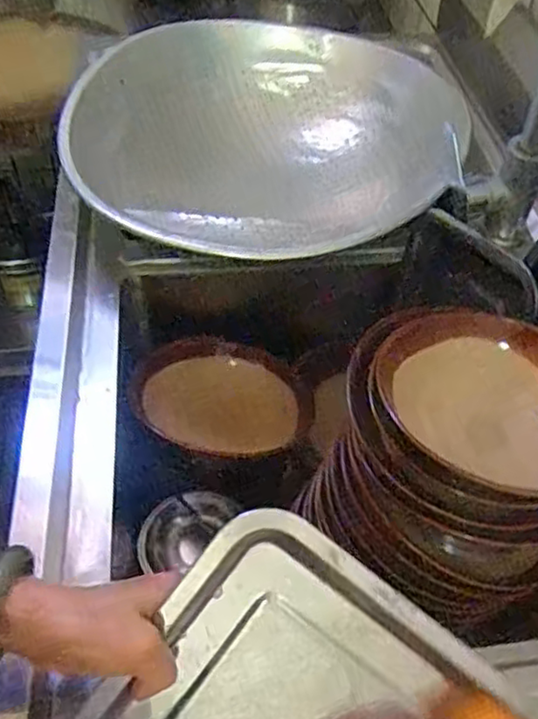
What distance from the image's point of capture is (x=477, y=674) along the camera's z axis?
1.365 feet

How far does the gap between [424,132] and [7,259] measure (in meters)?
1.23

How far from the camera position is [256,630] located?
425mm

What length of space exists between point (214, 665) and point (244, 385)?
348 mm

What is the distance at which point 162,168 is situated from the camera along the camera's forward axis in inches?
39.61

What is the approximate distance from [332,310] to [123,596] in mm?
446

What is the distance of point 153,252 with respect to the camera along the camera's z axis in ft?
2.34

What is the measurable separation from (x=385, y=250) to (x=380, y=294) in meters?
0.05

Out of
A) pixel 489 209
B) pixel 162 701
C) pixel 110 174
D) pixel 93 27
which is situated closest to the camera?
pixel 162 701

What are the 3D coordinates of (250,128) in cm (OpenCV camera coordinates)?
(-2.8, -35.1, 101.5)

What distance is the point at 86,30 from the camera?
1.26 meters

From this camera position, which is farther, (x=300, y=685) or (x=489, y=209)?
(x=489, y=209)

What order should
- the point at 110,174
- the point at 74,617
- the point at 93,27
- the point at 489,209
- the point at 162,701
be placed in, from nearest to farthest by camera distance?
the point at 74,617
the point at 162,701
the point at 489,209
the point at 110,174
the point at 93,27

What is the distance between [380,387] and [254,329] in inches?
12.98

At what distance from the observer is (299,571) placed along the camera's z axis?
1.389 ft

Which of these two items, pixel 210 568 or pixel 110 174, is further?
pixel 110 174

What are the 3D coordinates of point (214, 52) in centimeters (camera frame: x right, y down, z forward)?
(-7.9, -45.0, 97.9)

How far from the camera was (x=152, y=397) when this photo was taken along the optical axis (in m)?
0.73

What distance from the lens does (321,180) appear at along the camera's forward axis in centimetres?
94.9

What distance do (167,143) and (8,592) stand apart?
75.7 cm

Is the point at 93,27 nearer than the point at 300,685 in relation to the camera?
No

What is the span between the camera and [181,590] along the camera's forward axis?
40.2 centimetres

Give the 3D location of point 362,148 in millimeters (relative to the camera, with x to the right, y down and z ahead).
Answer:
(134, -300, 943)
